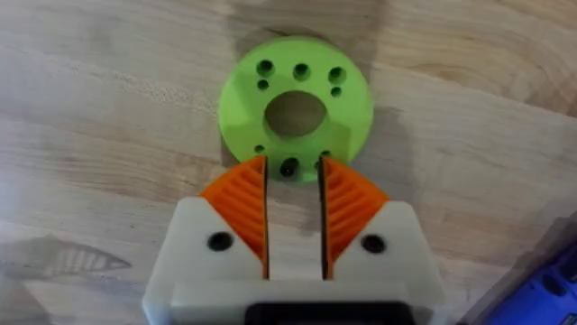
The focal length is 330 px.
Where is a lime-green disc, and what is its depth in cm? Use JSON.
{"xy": [295, 63], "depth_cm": 17.3}
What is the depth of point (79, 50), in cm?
18.4
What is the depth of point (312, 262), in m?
0.28
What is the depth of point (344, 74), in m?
0.18
